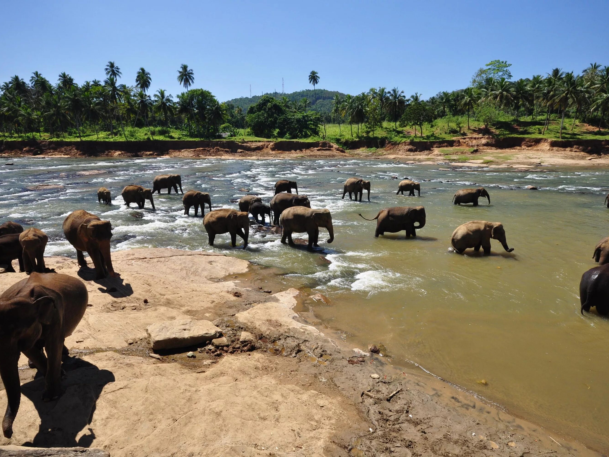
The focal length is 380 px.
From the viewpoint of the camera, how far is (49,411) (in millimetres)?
4227

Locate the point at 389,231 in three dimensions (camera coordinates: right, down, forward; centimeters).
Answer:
(333, 11, 1482)

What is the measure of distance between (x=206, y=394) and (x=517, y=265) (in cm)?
1014

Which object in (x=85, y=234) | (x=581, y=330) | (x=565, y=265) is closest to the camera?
(x=581, y=330)

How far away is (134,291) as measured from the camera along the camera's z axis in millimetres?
8458

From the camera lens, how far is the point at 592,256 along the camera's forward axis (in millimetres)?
11942

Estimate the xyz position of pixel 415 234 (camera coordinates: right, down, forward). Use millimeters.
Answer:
(4422, 237, 15079)

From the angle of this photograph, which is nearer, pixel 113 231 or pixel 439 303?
pixel 439 303

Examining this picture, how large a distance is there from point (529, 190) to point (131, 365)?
30526 mm

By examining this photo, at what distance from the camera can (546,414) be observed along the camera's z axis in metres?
5.13

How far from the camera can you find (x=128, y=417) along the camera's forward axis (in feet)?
14.1

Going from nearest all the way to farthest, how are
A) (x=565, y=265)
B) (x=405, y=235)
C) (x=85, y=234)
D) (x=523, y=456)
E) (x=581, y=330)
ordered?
1. (x=523, y=456)
2. (x=581, y=330)
3. (x=85, y=234)
4. (x=565, y=265)
5. (x=405, y=235)

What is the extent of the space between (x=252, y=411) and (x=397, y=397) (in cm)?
204

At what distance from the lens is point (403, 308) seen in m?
8.40

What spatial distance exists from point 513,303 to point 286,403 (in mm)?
6358

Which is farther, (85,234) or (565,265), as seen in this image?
(565,265)

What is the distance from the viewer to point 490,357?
6.49 metres

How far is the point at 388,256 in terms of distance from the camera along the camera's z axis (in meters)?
12.5

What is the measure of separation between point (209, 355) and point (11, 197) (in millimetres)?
27438

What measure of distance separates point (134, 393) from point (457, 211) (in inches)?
771

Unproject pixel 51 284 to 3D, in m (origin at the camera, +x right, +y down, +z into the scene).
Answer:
(-3.04, 0.68, 4.67)

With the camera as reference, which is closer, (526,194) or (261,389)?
(261,389)

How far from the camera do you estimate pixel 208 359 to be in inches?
238
